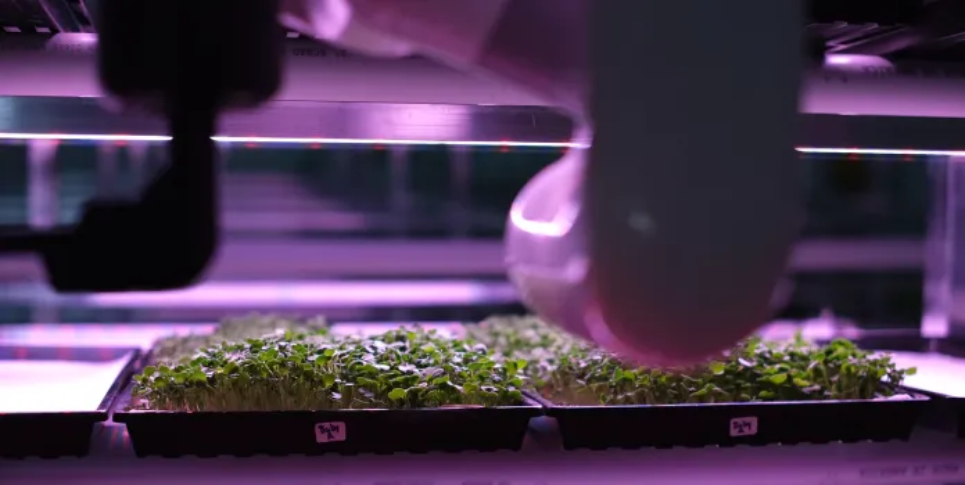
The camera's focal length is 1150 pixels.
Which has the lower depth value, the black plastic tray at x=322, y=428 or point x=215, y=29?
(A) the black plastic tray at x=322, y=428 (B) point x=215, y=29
B
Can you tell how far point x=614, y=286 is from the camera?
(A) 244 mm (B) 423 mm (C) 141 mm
B
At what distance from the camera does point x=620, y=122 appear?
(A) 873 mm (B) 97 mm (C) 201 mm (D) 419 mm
D
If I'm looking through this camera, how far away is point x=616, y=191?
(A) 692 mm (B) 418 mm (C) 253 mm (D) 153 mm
B
